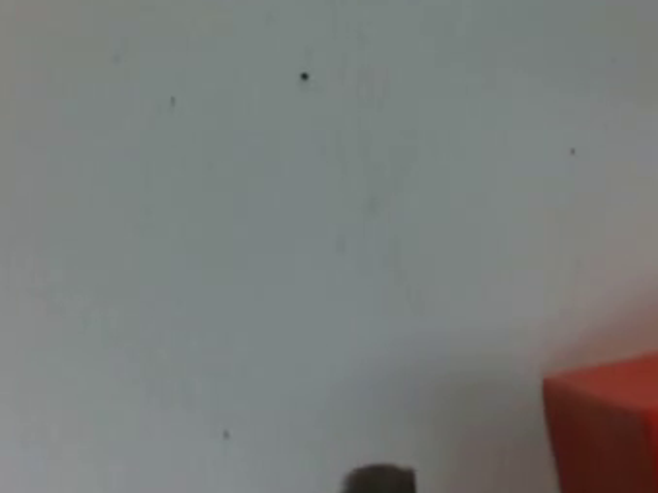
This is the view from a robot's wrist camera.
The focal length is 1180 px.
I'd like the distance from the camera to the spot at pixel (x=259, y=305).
0.145 meters
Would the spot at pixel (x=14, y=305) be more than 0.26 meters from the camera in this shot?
no
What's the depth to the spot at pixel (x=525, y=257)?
0.147 meters
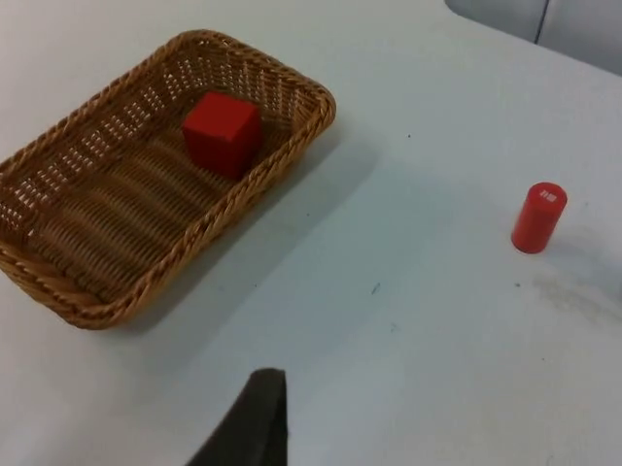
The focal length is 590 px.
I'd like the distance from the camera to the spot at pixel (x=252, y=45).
0.671 meters
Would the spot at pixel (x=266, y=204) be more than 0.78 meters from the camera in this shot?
no
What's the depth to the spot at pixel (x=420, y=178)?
0.548 meters
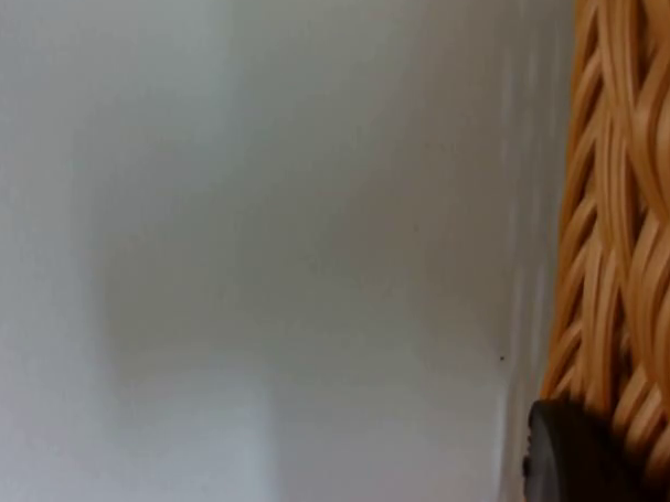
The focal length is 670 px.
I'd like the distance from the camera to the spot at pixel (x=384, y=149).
0.126 meters
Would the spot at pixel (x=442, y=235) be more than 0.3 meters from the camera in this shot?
no
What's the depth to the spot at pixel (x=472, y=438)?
0.153 meters
